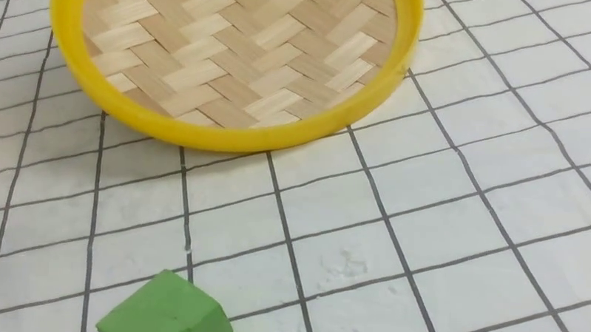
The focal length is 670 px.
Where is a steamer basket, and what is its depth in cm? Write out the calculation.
Pixel: (234, 63)
Edges: (67, 65), (408, 65)
Size in the image = 408 - 67 = 341 px
Real size ≈ 19.3 cm
Distance from the camera = focal length · real size / size in the image = 670 · 19.3 / 341 = 37.9 cm
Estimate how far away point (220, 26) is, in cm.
43.2
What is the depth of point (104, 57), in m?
0.40
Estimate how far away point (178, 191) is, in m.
0.36
